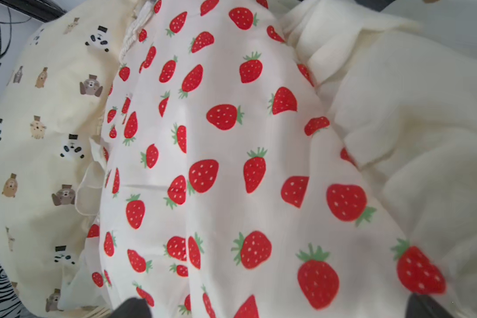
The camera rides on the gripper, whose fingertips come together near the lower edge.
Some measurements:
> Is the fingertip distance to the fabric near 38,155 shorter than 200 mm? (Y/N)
N.
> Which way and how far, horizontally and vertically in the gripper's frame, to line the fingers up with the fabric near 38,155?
324 mm to the left, 103 mm down.
